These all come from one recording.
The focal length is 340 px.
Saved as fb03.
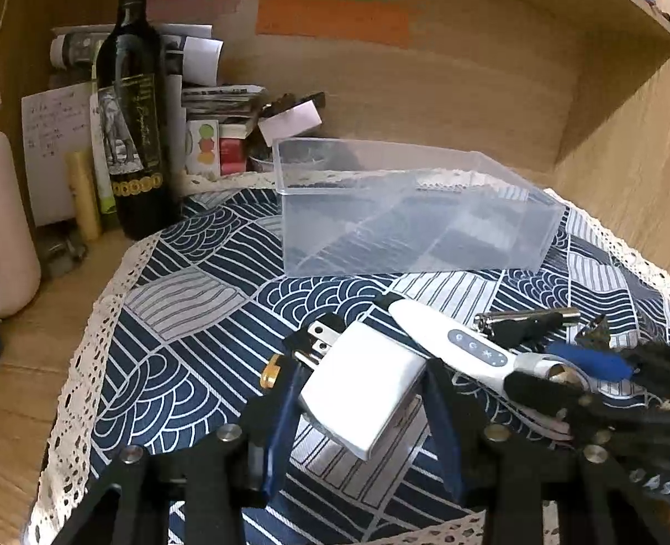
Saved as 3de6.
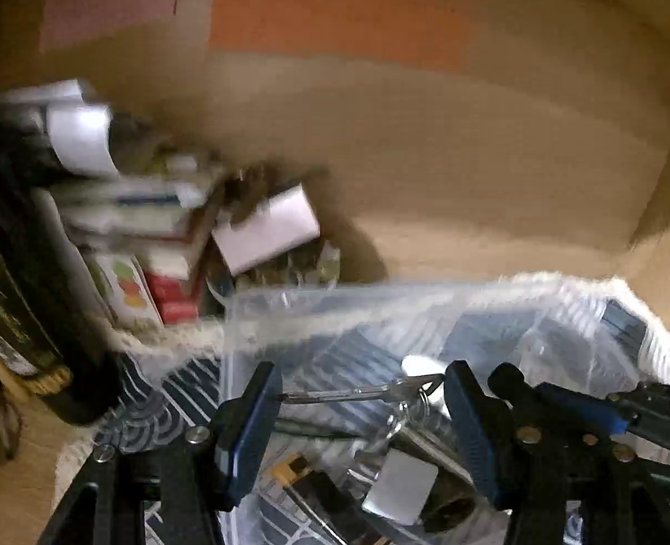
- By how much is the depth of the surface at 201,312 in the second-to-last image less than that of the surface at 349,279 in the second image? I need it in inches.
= 5
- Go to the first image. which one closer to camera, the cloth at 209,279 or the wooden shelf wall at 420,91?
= cloth
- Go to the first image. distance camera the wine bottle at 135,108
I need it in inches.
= 9
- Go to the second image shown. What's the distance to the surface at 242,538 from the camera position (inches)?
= 5
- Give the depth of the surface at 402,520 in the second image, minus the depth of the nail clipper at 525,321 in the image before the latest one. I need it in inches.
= -3
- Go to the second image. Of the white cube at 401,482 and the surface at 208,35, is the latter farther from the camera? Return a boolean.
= True
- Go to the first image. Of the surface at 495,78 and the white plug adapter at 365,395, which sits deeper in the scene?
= surface at 495,78
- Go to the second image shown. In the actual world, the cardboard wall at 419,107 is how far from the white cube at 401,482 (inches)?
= 10
